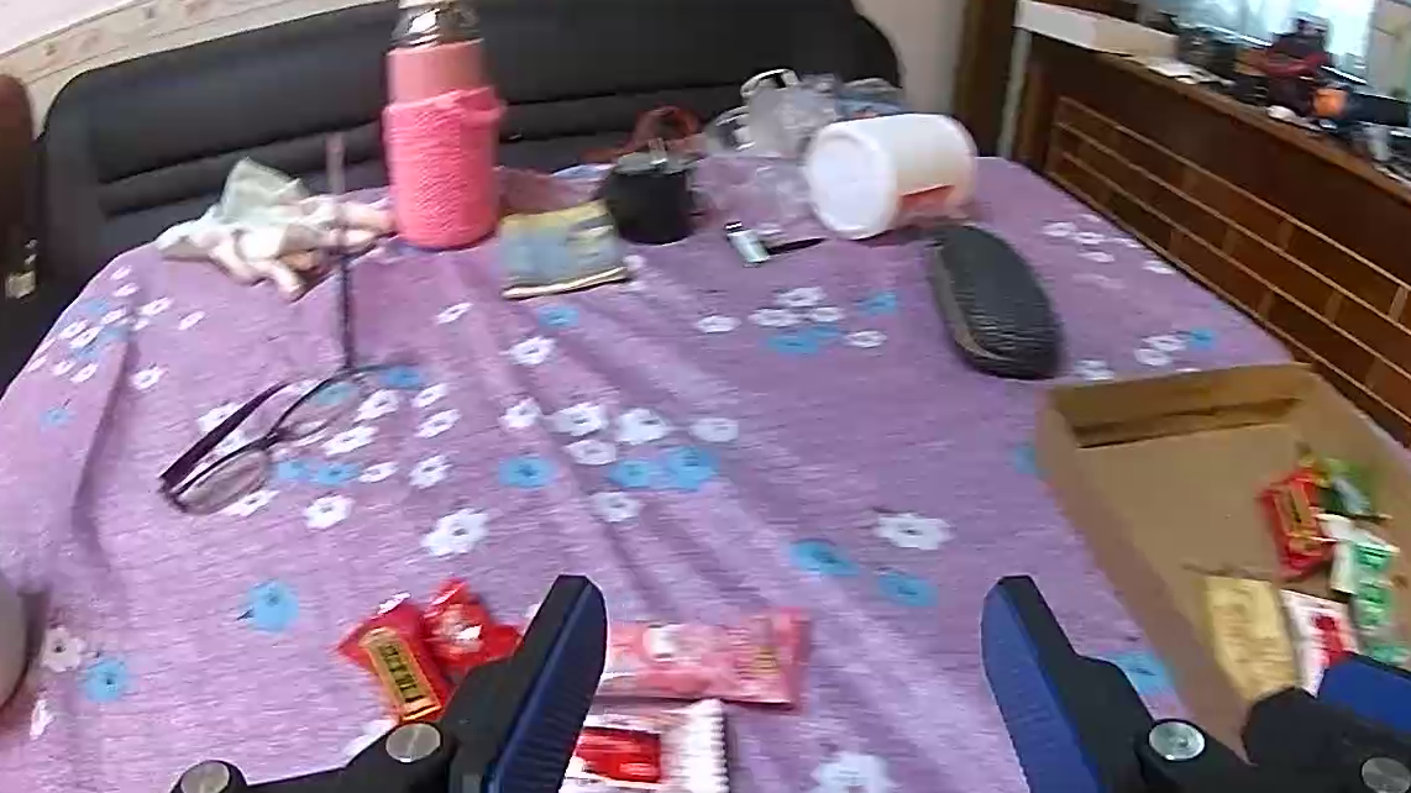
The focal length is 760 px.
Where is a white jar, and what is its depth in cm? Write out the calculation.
Pixel: (891, 172)
Edges: (883, 116), (899, 230)
Size in pixels = √((899 - 883)² + (230 - 116)²) = 115 px
True size ≈ 8.3 cm
Depth = focal length · true size / size in pixels = 760 · 8.3 / 115 = 54.9 cm
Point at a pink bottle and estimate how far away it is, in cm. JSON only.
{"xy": [439, 152], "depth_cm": 46.3}
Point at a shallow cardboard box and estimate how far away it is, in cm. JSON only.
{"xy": [1165, 487], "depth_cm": 34.5}
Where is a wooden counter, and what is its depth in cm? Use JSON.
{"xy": [1356, 263], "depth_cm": 80.0}
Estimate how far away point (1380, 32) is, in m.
0.82
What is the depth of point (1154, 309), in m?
0.49
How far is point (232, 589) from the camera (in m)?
0.24
